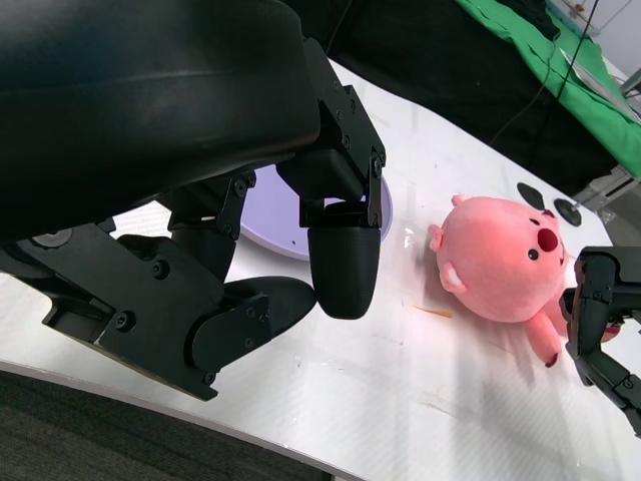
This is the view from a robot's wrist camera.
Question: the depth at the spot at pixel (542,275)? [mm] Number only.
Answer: 316

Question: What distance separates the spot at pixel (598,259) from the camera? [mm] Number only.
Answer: 253

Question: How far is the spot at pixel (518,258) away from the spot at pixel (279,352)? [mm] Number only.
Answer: 199

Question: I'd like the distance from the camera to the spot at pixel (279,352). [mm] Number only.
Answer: 264

